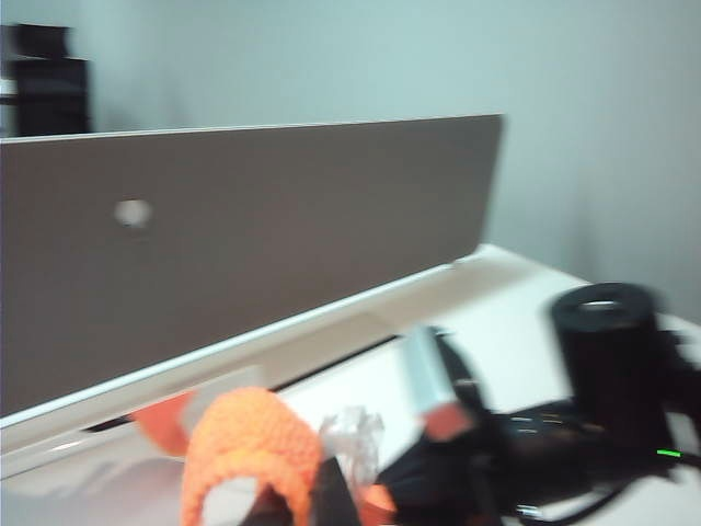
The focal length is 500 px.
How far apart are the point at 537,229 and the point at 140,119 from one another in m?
2.964

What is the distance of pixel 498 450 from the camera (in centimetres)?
29.0

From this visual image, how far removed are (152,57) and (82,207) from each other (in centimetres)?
284.3

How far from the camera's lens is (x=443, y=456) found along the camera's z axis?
297mm

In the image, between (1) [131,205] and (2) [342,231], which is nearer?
(1) [131,205]

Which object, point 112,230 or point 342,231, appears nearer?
point 112,230

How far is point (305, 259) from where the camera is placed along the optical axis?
0.818 metres

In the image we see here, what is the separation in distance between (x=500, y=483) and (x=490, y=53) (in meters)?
1.306

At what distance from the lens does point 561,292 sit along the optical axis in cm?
108.4

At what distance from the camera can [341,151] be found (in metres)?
0.785

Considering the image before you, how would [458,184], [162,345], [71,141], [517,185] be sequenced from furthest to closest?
[517,185] → [458,184] → [162,345] → [71,141]

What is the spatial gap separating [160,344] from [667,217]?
1.105 metres

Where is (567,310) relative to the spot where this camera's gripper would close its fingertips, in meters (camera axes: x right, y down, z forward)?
(0.130, -0.011, 0.196)

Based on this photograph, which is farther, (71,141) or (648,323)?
(71,141)

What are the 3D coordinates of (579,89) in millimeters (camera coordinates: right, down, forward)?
(533, -423, 1210)

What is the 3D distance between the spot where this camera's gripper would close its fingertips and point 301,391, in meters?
0.639

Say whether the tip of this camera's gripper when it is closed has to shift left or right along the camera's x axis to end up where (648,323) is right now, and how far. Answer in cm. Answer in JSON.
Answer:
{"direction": "right", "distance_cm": 15.9}

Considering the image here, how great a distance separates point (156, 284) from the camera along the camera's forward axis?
26.00 inches

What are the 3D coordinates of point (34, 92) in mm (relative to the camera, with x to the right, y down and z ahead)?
(-1774, -936, 2717)

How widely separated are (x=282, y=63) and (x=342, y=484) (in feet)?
7.140

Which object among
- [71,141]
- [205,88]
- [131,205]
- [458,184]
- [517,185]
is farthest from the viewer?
[205,88]

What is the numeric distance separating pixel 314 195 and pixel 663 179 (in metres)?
0.841

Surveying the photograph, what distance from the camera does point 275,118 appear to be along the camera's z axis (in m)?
2.227

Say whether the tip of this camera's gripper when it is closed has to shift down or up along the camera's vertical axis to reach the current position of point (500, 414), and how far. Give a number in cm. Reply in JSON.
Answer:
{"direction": "down", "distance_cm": 5.7}

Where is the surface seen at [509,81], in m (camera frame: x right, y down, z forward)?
(0.402, -0.490, 1.339)

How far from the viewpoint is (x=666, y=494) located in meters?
0.583

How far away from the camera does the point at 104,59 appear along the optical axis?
3.482 m
